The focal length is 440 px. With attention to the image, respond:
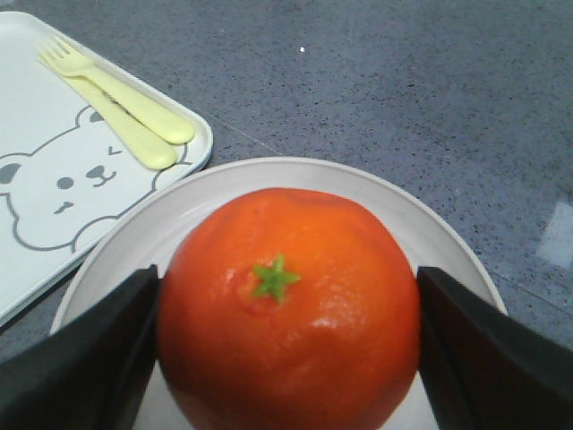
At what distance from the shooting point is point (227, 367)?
0.08m

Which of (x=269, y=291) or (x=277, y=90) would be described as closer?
(x=269, y=291)

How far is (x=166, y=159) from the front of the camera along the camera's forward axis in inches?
10.81

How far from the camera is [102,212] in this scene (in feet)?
0.83

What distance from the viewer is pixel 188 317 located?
90mm

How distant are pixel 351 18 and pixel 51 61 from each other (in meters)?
0.26

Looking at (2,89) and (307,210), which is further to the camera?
(2,89)

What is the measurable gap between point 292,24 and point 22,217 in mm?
272

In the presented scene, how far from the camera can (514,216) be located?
0.26 meters

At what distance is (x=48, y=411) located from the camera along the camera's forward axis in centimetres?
6.4

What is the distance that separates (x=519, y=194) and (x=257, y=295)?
0.781 feet

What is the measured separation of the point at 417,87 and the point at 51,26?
32.0cm

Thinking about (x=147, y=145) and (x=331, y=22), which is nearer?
(x=147, y=145)

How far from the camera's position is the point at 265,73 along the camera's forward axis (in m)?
0.35

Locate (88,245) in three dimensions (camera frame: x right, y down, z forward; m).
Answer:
(-0.102, 0.026, 0.227)

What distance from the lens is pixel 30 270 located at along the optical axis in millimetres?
229

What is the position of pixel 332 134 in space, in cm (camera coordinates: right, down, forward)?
(3.2, -4.2, 30.6)

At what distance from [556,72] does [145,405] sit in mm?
374

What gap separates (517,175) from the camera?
28.2 centimetres

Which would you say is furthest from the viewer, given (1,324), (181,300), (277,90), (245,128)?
(277,90)

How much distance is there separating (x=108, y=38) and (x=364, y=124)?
9.23 inches

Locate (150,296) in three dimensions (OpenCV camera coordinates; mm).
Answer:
(-32, 24, 103)

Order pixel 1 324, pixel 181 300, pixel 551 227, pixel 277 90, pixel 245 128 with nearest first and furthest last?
1. pixel 181 300
2. pixel 1 324
3. pixel 551 227
4. pixel 245 128
5. pixel 277 90
